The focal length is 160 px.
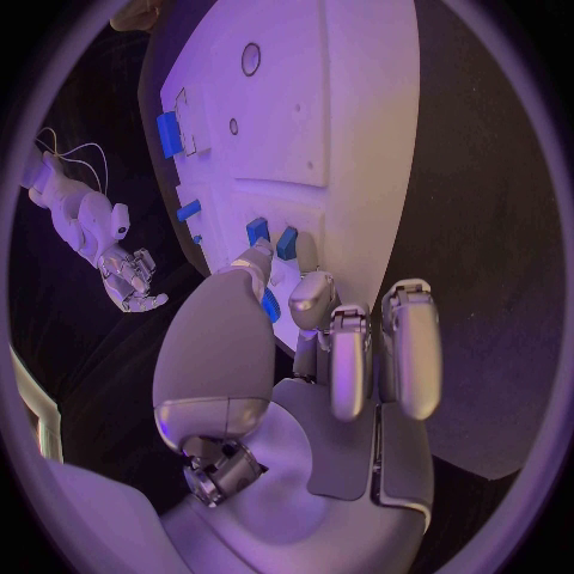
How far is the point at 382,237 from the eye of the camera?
0.099m

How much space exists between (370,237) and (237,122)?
0.135 meters

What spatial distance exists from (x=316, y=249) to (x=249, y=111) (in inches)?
4.27

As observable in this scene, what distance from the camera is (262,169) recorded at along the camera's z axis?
0.398 ft

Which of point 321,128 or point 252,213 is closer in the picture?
point 321,128

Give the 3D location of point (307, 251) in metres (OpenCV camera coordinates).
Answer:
(0.014, -0.023, 0.130)

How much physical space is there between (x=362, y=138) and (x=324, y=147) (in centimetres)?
2.4

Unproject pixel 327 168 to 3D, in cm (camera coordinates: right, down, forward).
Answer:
(2.4, -6.3, 9.5)

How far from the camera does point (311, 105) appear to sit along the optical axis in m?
0.075

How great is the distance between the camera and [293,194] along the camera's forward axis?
0.124 m

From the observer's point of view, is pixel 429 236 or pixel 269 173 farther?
pixel 269 173

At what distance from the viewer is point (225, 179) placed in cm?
16.7

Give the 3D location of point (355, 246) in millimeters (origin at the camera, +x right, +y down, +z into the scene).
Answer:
(49, -24, 115)

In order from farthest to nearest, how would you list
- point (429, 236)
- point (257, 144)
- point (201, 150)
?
point (201, 150) → point (257, 144) → point (429, 236)

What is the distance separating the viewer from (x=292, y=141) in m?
0.095

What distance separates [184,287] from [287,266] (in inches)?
32.15

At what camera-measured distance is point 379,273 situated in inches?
4.45

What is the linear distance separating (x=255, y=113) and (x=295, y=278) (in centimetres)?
13.5

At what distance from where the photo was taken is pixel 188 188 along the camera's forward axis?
8.88 inches

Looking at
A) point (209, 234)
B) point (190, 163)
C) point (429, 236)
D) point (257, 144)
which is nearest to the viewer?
point (429, 236)

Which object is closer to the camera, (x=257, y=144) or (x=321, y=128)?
(x=321, y=128)

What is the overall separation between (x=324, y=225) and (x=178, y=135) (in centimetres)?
24.4

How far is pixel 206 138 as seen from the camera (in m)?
0.144
